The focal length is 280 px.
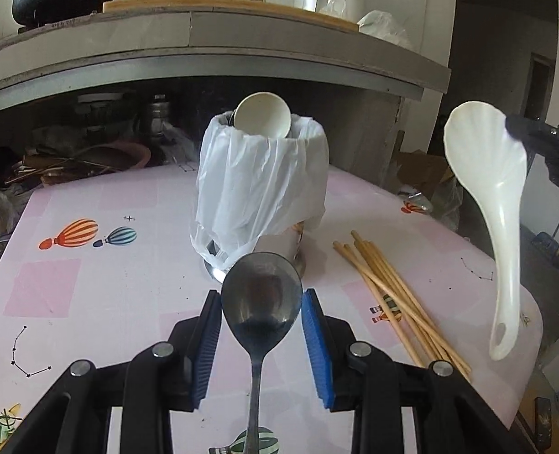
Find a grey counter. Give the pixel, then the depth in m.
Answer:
(187, 48), 0.331 m

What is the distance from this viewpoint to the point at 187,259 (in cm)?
31.8

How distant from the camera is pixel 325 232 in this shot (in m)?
0.399

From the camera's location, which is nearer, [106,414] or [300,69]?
[106,414]

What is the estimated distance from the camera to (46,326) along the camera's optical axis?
7.75 inches

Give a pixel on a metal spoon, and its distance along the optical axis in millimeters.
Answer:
[255,349], 118 millimeters

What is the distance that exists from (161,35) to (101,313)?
1.209 ft

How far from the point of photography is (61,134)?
1.949ft

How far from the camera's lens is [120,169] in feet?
1.767

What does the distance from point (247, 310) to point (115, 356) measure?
16.6 centimetres

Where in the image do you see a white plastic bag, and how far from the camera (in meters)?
(260, 194), 0.216 meters

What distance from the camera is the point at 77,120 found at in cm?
61.7

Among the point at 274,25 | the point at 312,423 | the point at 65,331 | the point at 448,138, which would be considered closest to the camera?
the point at 448,138

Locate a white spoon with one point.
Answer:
(263, 114)

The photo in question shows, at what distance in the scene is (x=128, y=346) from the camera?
8.26 inches

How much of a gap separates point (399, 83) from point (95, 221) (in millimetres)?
665

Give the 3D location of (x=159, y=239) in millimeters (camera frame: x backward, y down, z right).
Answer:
(-338, 16, -154)

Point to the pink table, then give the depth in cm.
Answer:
(87,304), 23.5 cm

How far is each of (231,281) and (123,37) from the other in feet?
1.254

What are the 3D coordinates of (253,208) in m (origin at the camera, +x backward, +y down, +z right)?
(-0.221, -0.014, -0.020)

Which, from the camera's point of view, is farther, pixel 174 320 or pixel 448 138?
pixel 174 320

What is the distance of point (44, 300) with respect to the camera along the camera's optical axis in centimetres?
22.0
